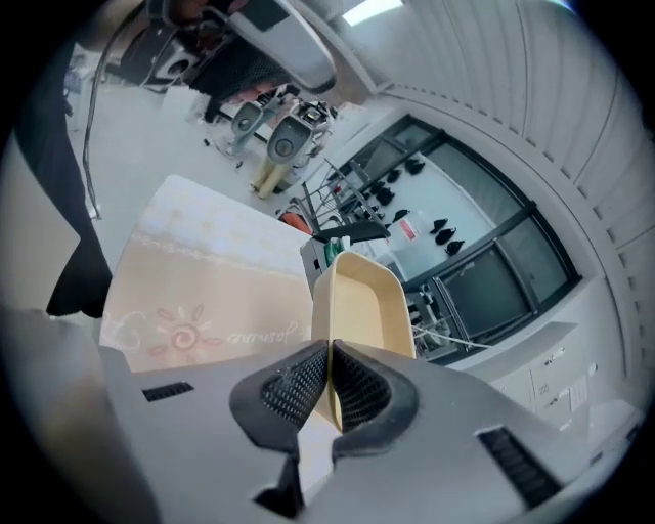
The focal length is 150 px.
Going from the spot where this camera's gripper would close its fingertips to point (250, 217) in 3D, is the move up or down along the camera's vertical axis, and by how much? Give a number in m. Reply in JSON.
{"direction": "up", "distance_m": 0.205}

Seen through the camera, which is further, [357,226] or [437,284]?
[437,284]

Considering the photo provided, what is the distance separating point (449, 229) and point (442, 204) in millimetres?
428

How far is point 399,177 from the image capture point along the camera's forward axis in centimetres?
241.9

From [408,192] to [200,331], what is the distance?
2840mm

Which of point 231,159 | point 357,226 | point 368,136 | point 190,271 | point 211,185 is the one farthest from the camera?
point 368,136

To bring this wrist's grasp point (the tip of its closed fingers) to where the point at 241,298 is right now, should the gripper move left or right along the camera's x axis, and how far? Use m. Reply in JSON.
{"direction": "left", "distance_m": 0.200}

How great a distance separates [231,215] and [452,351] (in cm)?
244.8

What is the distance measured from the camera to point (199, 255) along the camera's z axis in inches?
11.33

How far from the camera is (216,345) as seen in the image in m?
0.236

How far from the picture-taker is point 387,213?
8.006 feet

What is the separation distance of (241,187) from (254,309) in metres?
2.195

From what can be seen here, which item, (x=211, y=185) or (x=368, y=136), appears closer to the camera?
(x=211, y=185)

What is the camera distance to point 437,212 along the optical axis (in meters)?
1.915

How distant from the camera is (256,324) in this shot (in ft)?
1.055

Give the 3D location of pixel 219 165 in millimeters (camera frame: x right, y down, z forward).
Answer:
(-1594, -1407, 1722)

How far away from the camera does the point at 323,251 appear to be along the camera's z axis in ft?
1.818

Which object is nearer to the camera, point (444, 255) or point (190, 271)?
point (190, 271)

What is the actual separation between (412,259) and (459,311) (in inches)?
36.17

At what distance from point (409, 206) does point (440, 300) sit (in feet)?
4.821

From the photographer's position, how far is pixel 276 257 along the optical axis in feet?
1.561

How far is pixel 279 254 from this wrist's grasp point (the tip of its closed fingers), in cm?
42.7

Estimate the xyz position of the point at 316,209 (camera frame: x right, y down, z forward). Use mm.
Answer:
(-303, -1137, 3140)

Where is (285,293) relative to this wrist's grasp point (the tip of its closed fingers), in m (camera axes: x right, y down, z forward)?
(-0.124, 0.031, 0.322)

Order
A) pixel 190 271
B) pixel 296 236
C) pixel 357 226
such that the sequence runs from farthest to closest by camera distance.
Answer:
pixel 357 226 > pixel 296 236 > pixel 190 271

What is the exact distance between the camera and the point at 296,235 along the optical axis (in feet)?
2.016

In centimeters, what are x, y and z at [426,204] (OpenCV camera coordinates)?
(142.3, -89.4, 204.4)
